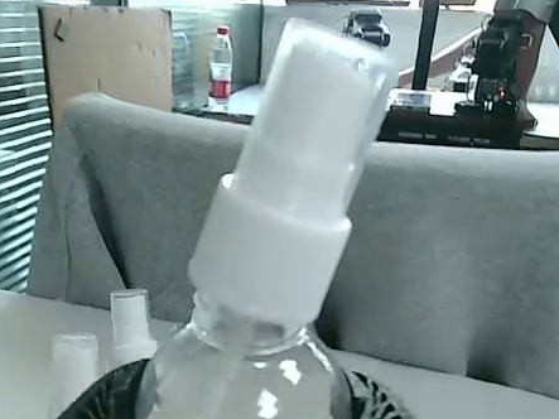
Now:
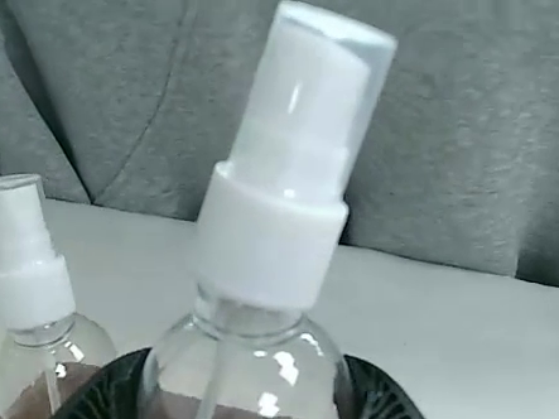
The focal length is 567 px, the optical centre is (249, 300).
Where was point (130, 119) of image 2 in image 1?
[176, 253]
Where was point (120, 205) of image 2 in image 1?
[161, 314]
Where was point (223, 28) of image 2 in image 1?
hidden
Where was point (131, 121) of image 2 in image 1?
[177, 255]
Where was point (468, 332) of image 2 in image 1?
[429, 415]
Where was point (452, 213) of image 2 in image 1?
[413, 326]
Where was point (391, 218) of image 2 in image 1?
[369, 329]
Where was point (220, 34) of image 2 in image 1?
hidden
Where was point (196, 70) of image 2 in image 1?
hidden
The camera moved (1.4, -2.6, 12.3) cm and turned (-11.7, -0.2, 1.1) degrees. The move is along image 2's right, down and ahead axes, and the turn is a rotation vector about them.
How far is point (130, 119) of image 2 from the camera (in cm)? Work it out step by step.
Match in image 1: (176, 253)
Lens distortion: small
With the camera's turn undone = (176, 253) rotated by (11.7, 0.2, -1.1) degrees = (173, 134)
Shift in x = 173 − 130 = 43 px
Pixels from centre = 173 − 249 = -76 px
Depth = (focal length × move right − pixels from centre × move ahead) / shift = (567 × 1.4 − (-76) × 12.3) / 43 = (793.8 − (-934.8)) / 43 = 1728.6 / 43 = 40.2 cm
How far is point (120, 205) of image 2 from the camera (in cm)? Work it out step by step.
Match in image 1: (161, 314)
Lens distortion: small
With the camera's turn undone = (161, 314) rotated by (11.7, 0.2, -1.1) degrees = (161, 199)
Shift in x = 161 − 120 = 41 px
Pixels from centre = 161 − 249 = -88 px
Depth = (focal length × move right − pixels from centre × move ahead) / shift = (567 × 1.4 − (-88) × 12.3) / 41 = (793.8 − (-1082.4)) / 41 = 1876.2 / 41 = 45.8 cm
